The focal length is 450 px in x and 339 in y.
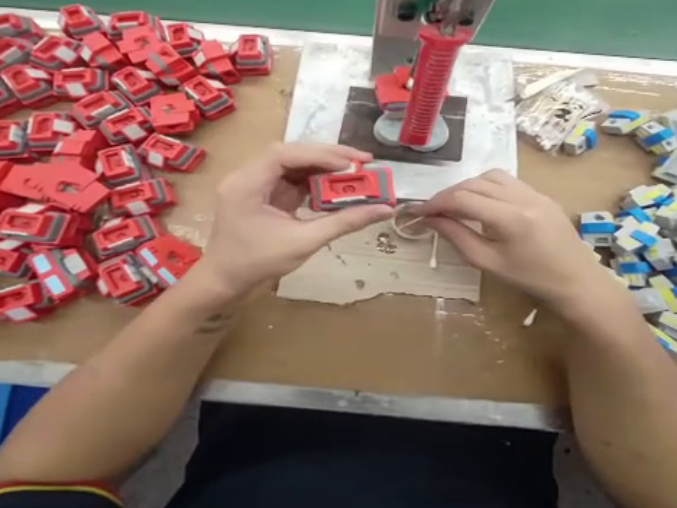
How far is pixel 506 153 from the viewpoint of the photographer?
1.209 feet

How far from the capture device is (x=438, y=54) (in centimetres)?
19.3

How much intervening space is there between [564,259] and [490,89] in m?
0.22

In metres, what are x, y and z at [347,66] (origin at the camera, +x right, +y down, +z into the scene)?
(0.008, -0.225, 0.376)

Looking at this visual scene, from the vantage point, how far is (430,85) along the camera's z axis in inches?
8.28

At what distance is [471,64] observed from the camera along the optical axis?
1.230 feet

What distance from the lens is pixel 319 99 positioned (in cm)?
37.4

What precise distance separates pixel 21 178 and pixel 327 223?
274mm

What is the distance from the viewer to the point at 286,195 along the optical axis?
0.29 m

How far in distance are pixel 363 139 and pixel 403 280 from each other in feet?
0.49

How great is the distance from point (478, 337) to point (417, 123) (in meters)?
0.23

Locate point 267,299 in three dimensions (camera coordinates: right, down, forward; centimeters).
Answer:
(-5.4, 4.3, 37.0)

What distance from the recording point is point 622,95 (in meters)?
0.39

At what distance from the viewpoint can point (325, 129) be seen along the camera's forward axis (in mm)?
373

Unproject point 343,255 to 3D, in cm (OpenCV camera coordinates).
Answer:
(0.5, 0.0, 37.3)

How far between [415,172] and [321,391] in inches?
9.11

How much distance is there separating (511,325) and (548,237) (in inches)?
5.27

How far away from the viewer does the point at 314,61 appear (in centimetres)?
37.9
